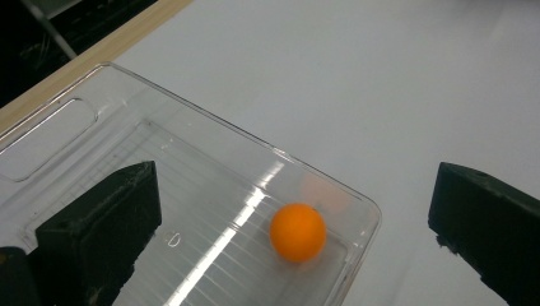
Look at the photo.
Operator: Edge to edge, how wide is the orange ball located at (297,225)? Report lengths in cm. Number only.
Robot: 3.8
